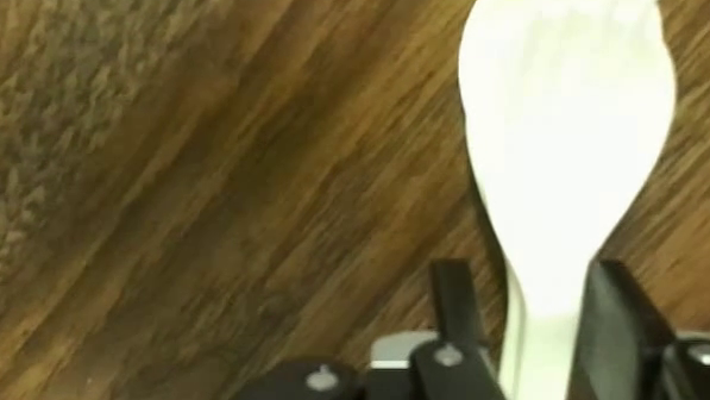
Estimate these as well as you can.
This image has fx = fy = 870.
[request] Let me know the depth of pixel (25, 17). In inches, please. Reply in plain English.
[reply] In this image, the depth of pixel (25, 17) is roughly 6.5 inches.
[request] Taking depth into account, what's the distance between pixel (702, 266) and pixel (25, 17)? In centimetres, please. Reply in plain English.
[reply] The 3D distance between pixel (702, 266) and pixel (25, 17) comes to 14.8 centimetres.
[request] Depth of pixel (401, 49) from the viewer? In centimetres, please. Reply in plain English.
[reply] The depth of pixel (401, 49) is 17.0 centimetres.
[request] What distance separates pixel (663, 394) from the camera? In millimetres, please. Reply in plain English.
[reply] The z-distance from the camera to pixel (663, 394) is 132 millimetres.
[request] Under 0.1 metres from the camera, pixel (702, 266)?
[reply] nope
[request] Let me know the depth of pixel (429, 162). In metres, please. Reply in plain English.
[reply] Pixel (429, 162) appears at a camera distance of 0.178 metres.
